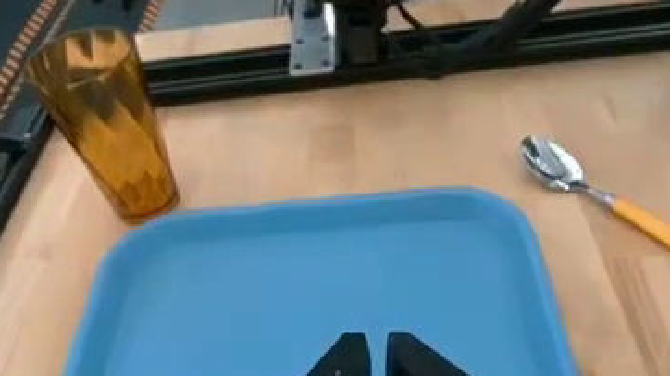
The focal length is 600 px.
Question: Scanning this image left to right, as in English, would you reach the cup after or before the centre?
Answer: before

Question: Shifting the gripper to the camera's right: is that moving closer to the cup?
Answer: no

